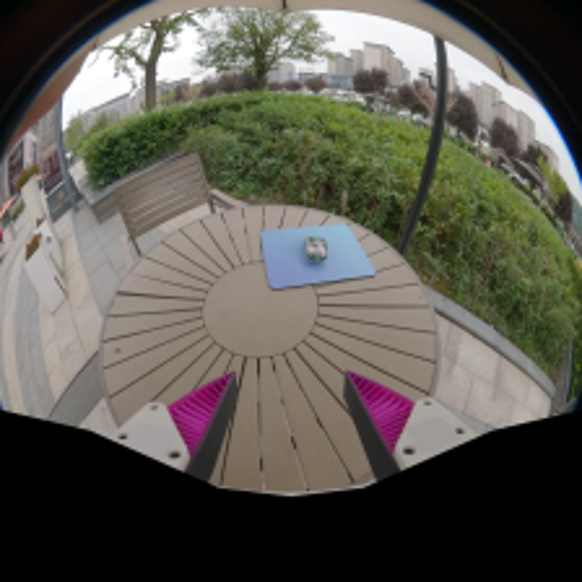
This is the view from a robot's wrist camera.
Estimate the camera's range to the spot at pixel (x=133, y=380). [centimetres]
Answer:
About 33.9 cm
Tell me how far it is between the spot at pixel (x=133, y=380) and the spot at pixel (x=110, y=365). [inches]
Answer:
About 3.3 in
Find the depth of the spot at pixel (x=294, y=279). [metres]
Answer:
About 0.514 m
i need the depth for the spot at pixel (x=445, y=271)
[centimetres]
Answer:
About 141.1 cm
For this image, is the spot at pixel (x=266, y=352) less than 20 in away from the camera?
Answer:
Yep
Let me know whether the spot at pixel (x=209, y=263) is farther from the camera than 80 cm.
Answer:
Nope
